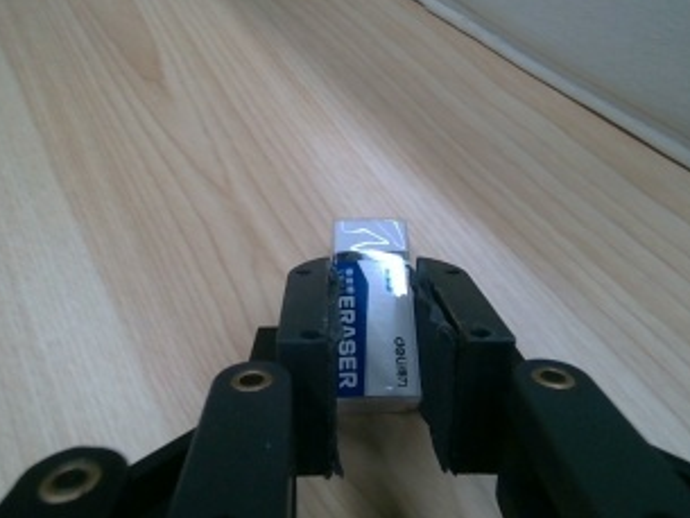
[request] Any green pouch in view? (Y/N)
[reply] N
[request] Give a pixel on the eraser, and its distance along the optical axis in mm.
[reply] <372, 322>, 86 mm
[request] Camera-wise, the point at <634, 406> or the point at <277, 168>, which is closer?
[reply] the point at <634, 406>
